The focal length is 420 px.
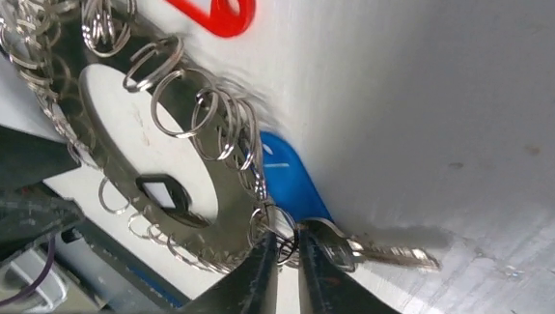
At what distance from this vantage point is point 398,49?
0.09 meters

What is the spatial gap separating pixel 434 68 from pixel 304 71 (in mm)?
34

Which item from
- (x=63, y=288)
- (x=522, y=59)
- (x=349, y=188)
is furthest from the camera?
(x=63, y=288)

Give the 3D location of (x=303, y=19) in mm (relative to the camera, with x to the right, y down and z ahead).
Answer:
(6, -32, 98)

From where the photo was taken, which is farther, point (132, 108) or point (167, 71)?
point (132, 108)

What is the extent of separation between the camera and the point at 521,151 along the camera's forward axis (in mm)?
83

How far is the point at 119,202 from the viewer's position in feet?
0.96

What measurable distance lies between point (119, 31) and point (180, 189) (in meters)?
0.08

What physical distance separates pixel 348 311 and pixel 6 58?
259 mm

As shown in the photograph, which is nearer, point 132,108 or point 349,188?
point 349,188

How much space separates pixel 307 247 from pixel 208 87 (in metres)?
0.06

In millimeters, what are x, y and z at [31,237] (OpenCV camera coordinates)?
(-130, 42, 220)

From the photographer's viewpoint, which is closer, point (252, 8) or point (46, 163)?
point (252, 8)

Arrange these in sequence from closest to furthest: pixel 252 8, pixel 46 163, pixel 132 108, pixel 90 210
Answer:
pixel 252 8
pixel 132 108
pixel 46 163
pixel 90 210

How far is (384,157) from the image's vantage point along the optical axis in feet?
0.36

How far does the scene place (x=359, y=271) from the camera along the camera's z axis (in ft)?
0.49

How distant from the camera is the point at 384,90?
0.315ft

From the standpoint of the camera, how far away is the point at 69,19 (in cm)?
16.1

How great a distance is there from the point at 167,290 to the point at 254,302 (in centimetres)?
33.2

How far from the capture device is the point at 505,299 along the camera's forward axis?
112 millimetres

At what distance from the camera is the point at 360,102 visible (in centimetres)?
10.2

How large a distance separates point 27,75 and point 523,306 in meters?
0.22

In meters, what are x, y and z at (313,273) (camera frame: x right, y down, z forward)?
(0.008, 0.028, 0.099)
